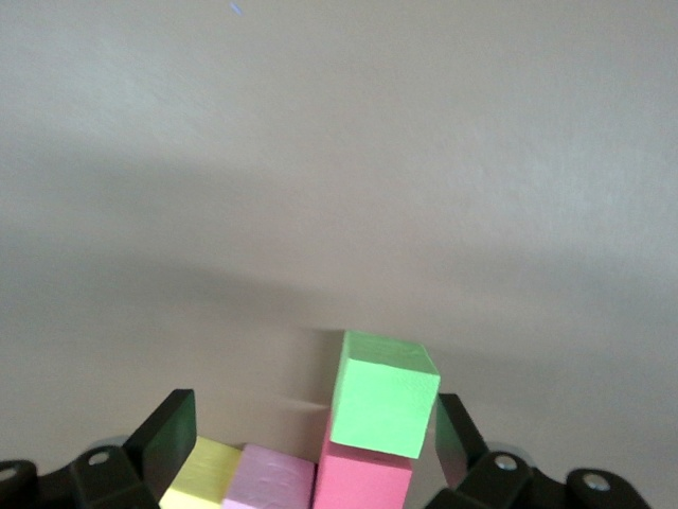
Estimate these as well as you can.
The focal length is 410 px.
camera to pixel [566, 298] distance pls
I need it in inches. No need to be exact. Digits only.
12
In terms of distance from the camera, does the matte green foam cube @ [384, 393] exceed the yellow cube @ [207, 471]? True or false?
false
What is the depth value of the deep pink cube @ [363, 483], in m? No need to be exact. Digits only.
0.27
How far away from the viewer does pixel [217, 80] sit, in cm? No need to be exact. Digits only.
28
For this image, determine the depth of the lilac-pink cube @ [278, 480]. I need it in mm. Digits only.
307
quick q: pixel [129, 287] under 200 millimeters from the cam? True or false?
false
